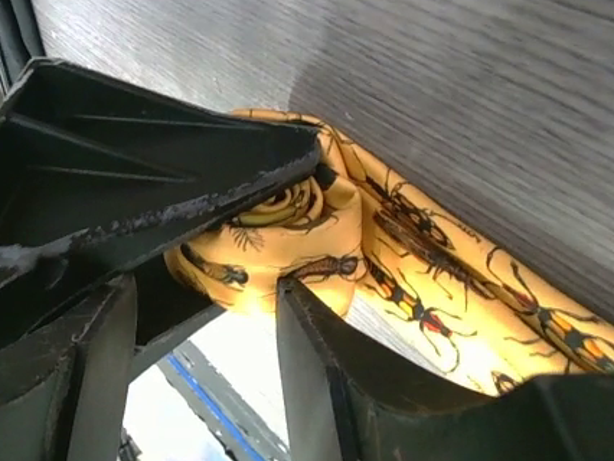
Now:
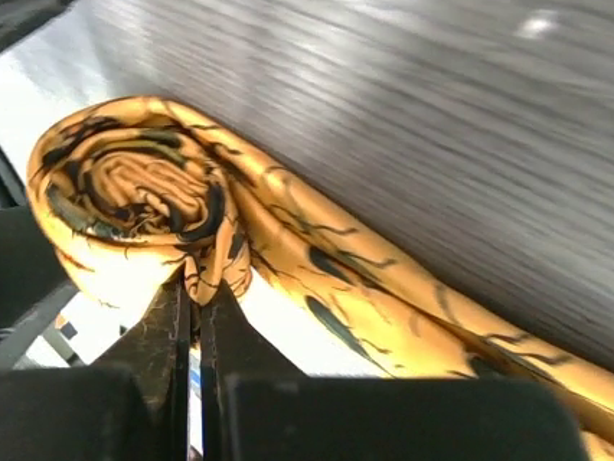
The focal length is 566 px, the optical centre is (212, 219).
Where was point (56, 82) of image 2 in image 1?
[188, 74]
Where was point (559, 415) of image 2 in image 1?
on the gripper
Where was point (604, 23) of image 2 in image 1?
out of view
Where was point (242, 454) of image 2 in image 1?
on the gripper
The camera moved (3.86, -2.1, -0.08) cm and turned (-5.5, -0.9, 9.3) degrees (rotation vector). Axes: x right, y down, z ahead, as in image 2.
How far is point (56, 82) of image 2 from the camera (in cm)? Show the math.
Same point in image 1: (188, 74)
Lens distortion: small
Corrected for the turn = (188, 74) rotated by (5.5, 0.9, -9.3) degrees = (168, 20)
Parallax in x = 168 − 56 = 112 px
Pixels from centre = 168 − 212 = -44 px
Depth = (focal length × move right − pixels from centre × move ahead) ÷ parallax = (566 × 3.86 − (-44) × (-0.08)) ÷ 112 = (2184.76 − 3.52) ÷ 112 = 2181.24 ÷ 112 = 19.5 cm
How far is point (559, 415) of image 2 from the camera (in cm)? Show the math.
Same point in image 1: it moves with the camera, so can't triangulate
Depth by eye ≈ 3.3 cm
